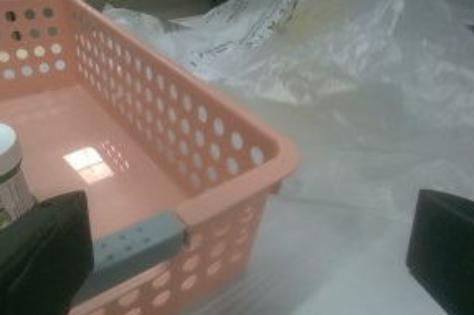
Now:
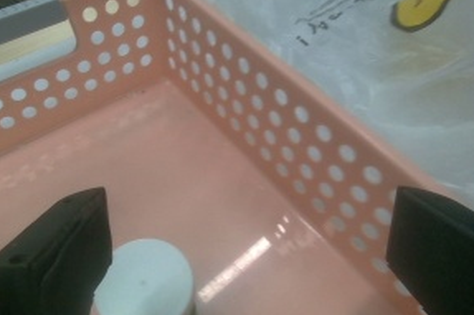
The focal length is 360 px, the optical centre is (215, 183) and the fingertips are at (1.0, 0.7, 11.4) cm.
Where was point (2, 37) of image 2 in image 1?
out of view
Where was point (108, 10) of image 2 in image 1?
[27, 17]
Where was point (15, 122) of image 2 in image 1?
out of view
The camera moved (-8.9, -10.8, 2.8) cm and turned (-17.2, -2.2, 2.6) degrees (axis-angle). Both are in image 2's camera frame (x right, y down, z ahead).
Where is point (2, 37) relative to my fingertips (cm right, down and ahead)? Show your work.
Match in image 1: out of view, so can't triangulate
Estimated depth ≈ 19.8 cm
Right of the camera ≈ -11.8 cm
Down from the camera ≈ -8.2 cm
Offset = (right, down, depth) - fingertips = (-11.8, -8.2, 19.8) - (1.0, 0.7, 11.4) = (-12.8, -8.9, 8.4) cm
Would the fingertips close on that exact spot? no
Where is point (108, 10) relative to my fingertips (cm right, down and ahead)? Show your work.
Match in image 1: (27, 17)
Lens distortion: small
With the camera's turn undone = (27, 17) rotated by (17.2, 2.2, -2.6) degrees = (-5, -123)
Disparity in y = -123 - 10 = -133 px
Pixels from centre = -123 - 183 = -306 px
Depth = (focal length * move down - pixels from centre * move ahead) / disparity = (360 * (-10.8) - (-306) * 2.8) / (-133) = (-3888 - (-856.8)) / (-133) = -3031.2 / (-133) = 22.8 cm
Right of the camera = (x - centre x) * depth / focal length = (108 - 215) * 22.8 / 360 = -6.8 cm
Down from the camera = (y - centre y) * depth / focal length = (10 - 183) * 22.8 / 360 = -11.0 cm
Offset = (right, down, depth) - fingertips = (-6.8, -11.0, 22.8) - (1.0, 0.7, 11.4) = (-7.8, -11.7, 11.4) cm
Would the fingertips close on that exact spot? no
